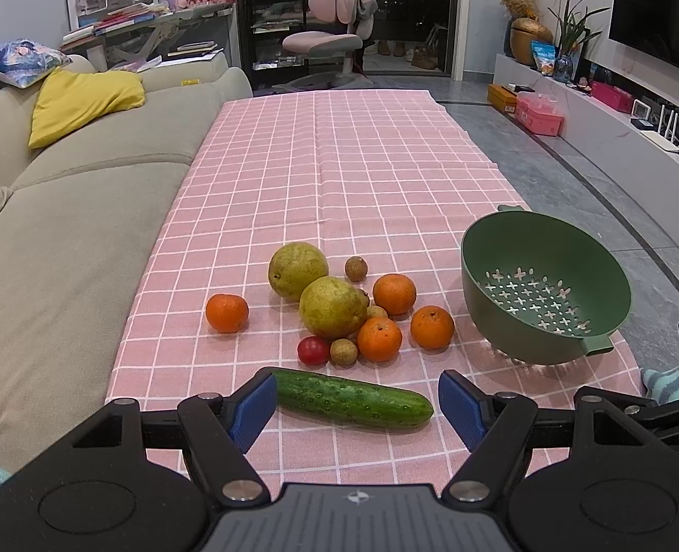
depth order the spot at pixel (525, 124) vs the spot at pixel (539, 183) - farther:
the spot at pixel (525, 124)
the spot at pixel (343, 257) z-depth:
0.5 meters
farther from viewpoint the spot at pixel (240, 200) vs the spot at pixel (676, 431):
the spot at pixel (240, 200)
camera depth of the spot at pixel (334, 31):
2.2 meters
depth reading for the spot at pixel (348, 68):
2.3 meters
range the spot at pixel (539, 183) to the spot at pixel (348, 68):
1.5 meters
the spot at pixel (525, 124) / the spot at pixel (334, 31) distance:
1.4 meters
